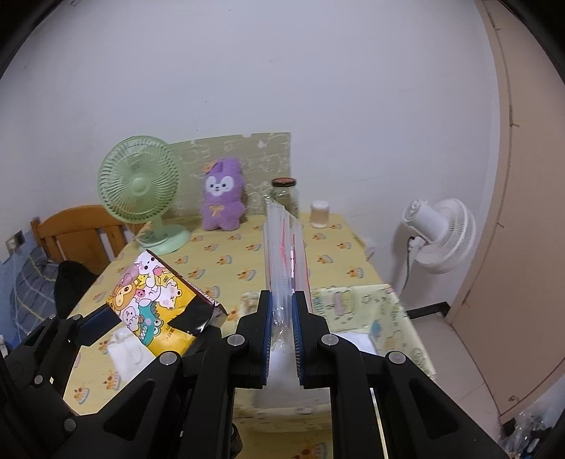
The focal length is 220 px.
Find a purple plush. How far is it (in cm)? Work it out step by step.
Pixel: (222, 198)
Endpoints: (203, 194), (242, 194)
Apparent span = 242 - 203 = 39 px
Real span ≈ 12.0 cm
Depth = focal length · real span / apparent span = 220 · 12.0 / 39 = 67.7 cm
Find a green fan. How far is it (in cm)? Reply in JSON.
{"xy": [141, 187], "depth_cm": 41.1}
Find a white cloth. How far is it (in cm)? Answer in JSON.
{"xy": [124, 353], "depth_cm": 21.9}
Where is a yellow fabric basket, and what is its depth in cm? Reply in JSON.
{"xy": [357, 300], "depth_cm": 27.1}
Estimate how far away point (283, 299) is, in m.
0.121
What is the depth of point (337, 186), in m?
0.725
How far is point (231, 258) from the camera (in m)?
0.522
